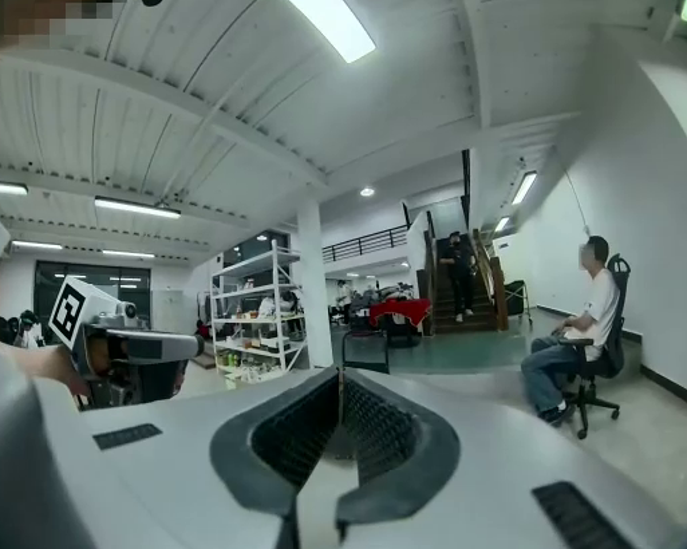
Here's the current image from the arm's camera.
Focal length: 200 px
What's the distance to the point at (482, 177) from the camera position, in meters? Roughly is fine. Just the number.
2.4
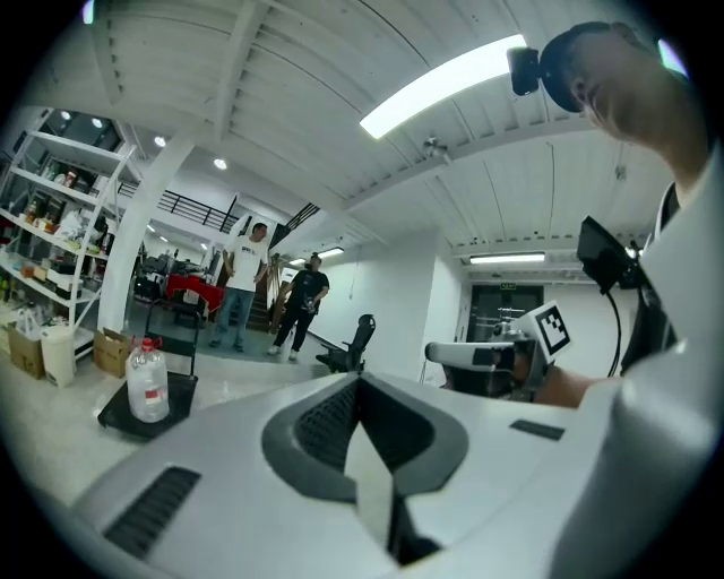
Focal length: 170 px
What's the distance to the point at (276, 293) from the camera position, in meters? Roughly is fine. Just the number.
4.4
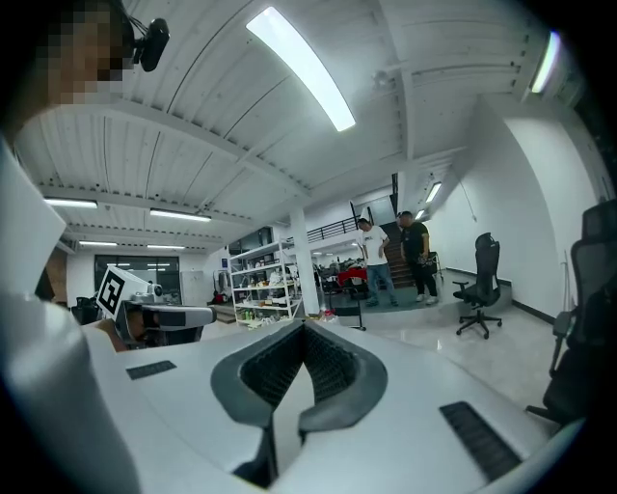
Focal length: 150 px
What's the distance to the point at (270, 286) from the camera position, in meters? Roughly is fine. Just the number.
2.8
